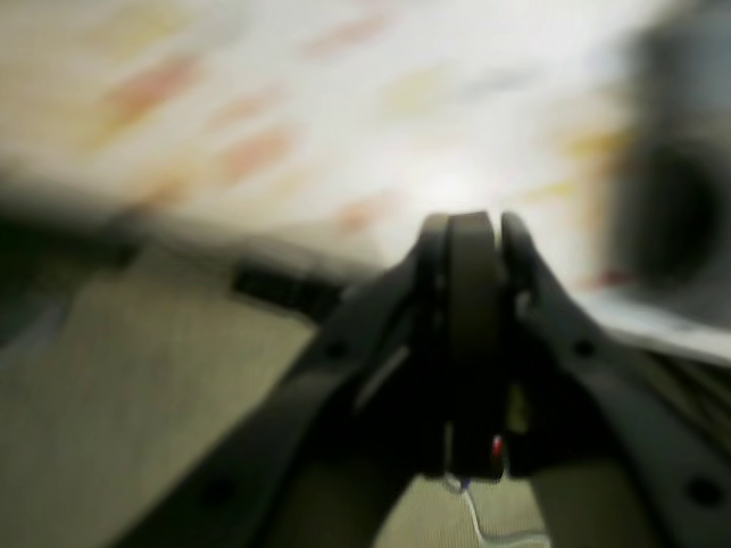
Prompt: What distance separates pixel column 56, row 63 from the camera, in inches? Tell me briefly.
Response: 5.6 inches, roughly.

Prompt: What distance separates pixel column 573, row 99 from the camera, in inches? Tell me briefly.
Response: 6.3 inches, roughly.

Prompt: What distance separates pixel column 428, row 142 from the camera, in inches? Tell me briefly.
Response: 6.3 inches, roughly.

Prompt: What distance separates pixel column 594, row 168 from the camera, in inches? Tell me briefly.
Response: 6.5 inches, roughly.

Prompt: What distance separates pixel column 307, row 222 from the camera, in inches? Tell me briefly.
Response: 6.0 inches, roughly.

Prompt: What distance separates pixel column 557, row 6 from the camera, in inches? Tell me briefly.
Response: 6.1 inches, roughly.

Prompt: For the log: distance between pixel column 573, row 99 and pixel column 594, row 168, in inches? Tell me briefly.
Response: Roughly 0.8 inches.

